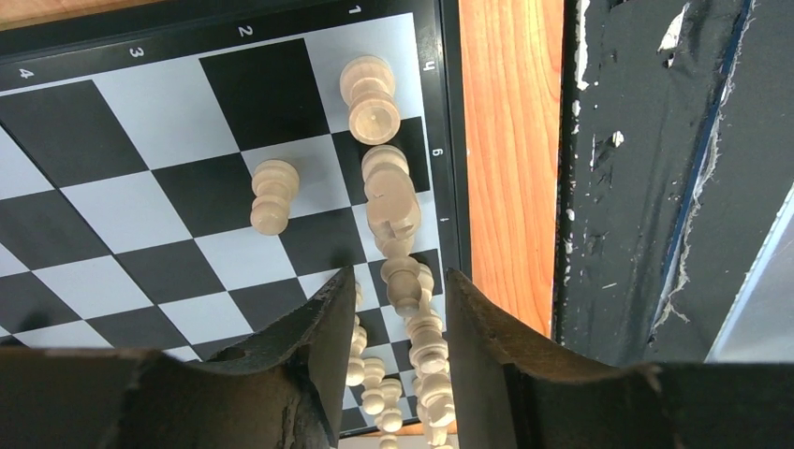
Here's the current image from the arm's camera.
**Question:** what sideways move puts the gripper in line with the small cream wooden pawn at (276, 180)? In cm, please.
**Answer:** 4.2 centimetres to the left

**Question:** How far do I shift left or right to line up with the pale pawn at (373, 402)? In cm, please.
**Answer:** 1.5 centimetres to the left

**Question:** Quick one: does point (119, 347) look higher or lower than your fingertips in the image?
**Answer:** lower

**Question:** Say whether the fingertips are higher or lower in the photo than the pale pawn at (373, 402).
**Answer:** higher

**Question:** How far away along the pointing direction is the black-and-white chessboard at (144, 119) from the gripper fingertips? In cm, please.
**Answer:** 2.6 centimetres

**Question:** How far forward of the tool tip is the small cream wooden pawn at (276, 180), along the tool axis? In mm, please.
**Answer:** 19 millimetres

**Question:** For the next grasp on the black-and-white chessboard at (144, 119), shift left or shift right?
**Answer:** left

